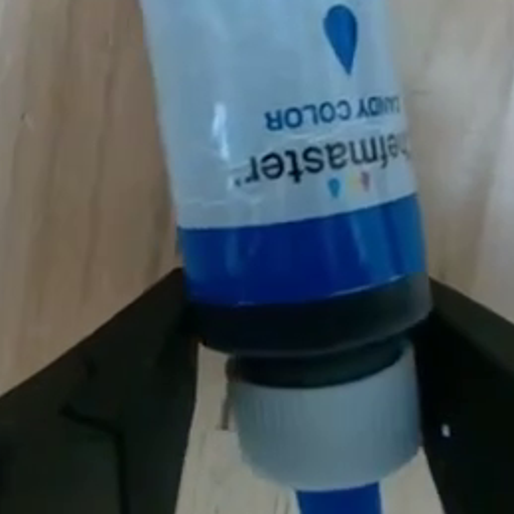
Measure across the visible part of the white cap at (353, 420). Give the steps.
Real size ≈ 2.4 cm
Edge pixels: (240, 442), (418, 408)
Apparent size = sqrt((418 - 240)^2 + (442 - 408)^2) = 181 px
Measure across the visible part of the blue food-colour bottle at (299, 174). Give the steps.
Real size ≈ 3.1 cm
Edge pixels: (174, 193), (410, 158)
Apparent size = sqrt((410 - 174)^2 + (193 - 158)^2) = 239 px
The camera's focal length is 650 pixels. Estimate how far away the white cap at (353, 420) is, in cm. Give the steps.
Depth = focal length * real size / apparent size = 650 * 2.4 / 181 = 8.6 cm
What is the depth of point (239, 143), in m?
0.079
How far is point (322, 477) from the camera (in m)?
0.082
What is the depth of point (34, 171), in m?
0.114
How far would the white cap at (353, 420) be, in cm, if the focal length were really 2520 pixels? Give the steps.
Depth = focal length * real size / apparent size = 2520 * 2.4 / 181 = 33.4 cm
